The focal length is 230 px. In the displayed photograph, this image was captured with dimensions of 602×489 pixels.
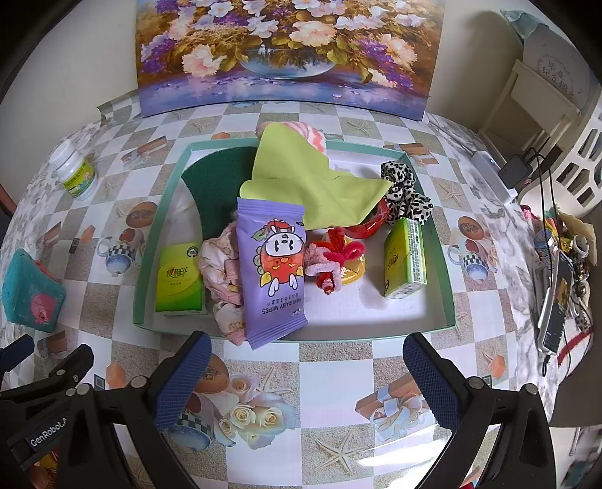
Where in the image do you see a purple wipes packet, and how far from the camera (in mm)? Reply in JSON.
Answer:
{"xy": [272, 270], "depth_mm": 156}

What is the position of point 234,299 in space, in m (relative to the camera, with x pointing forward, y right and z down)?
(0.162, -0.051, 0.025)

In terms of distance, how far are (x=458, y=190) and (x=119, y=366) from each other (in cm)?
50.0

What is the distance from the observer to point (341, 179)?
0.823ft

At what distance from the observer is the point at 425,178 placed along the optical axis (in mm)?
292

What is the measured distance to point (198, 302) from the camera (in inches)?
6.85

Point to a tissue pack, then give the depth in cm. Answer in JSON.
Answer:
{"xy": [179, 278], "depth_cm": 17.8}

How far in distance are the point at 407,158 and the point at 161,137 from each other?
0.39 metres

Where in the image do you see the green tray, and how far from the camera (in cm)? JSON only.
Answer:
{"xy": [441, 265], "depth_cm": 20.5}

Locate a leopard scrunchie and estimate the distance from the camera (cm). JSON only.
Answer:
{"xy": [406, 195], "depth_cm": 23.0}

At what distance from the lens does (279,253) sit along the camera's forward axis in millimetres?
159

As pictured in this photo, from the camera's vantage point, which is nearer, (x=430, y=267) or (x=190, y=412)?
(x=190, y=412)

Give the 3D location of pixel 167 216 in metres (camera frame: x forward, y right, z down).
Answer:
(0.217, -0.150, -0.053)

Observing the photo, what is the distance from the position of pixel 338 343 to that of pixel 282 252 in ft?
0.32

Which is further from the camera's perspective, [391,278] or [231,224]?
[391,278]

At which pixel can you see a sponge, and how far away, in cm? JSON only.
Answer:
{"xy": [218, 181], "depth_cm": 18.0}

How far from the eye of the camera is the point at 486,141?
0.41 meters

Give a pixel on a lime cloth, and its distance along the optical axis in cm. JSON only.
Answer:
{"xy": [320, 181], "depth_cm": 18.4}

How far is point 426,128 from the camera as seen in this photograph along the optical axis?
0.36 metres

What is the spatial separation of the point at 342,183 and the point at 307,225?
87 mm

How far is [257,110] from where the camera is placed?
329mm

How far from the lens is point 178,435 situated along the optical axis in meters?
0.14

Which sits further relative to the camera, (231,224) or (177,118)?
(177,118)
